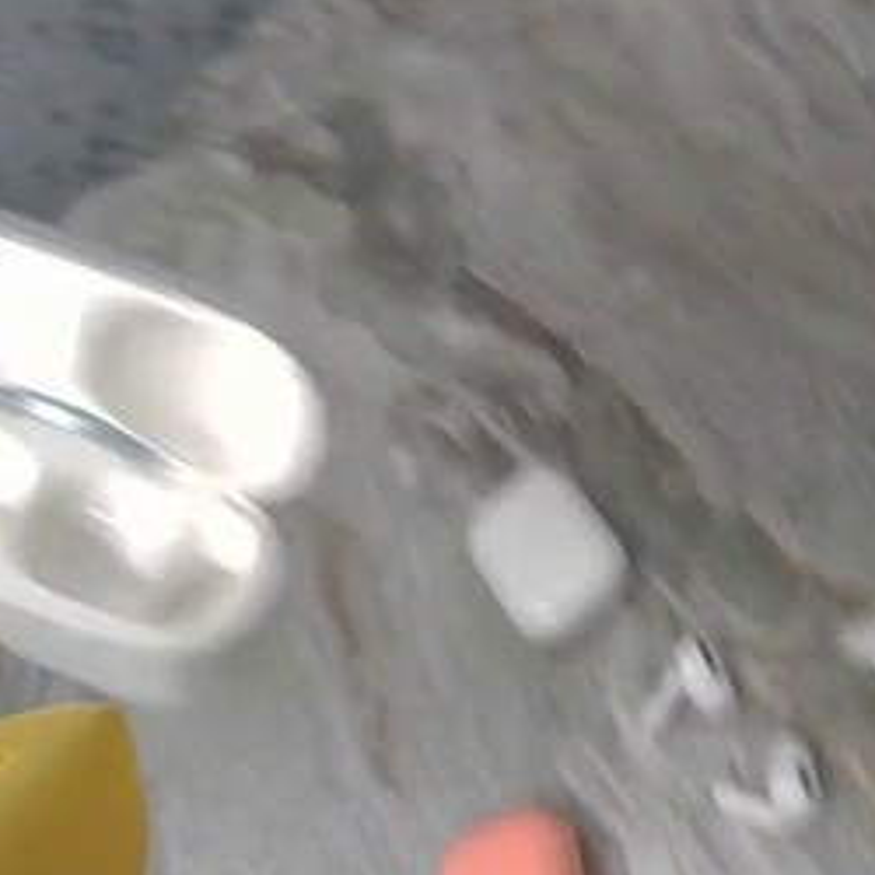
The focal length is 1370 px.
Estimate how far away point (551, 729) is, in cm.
43.5
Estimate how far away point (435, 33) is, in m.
0.707
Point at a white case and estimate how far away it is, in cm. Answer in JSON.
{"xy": [61, 439], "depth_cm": 15.7}
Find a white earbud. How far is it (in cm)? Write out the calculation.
Position in the image: (785, 799)
Endpoints: (739, 818), (813, 764)
Apparent span = √((813 − 739)² + (818 − 764)²) = 92 px
Actual span ≈ 2.7 cm
Depth = focal length × actual span / apparent span = 1370 × 2.7 / 92 = 40.2 cm
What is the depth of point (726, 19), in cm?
61.4
